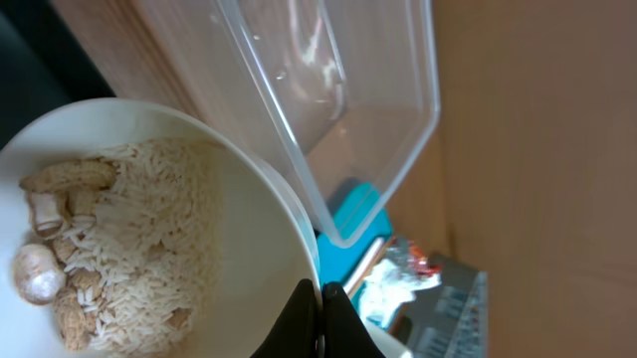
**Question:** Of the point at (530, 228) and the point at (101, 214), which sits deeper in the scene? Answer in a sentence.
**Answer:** Of the pair the point at (530, 228) and the point at (101, 214), the one farther out is the point at (530, 228).

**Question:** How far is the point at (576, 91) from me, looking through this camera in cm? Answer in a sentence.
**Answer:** As far as I can tell, the point at (576, 91) is 42.9 centimetres from the camera.

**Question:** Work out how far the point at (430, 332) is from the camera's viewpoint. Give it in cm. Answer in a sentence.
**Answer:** Along the camera's viewing axis, the point at (430, 332) is 60.6 centimetres out.

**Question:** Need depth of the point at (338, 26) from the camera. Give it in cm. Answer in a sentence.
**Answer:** The estimated depth of the point at (338, 26) from the camera is 31.2 centimetres.

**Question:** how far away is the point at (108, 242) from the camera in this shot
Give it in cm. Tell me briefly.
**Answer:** The point at (108, 242) is at a depth of 11.7 centimetres.

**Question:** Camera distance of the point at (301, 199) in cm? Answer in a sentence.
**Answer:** The distance from the camera to the point at (301, 199) is 20.6 centimetres.

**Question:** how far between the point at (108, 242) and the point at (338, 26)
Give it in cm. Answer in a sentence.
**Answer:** Measured in 3D, the distance from the point at (108, 242) to the point at (338, 26) is 27.7 centimetres.

